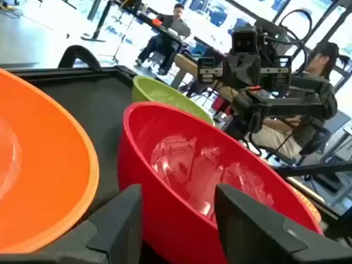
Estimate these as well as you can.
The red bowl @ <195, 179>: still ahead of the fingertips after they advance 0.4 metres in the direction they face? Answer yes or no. No
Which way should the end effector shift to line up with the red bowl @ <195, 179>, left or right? Right
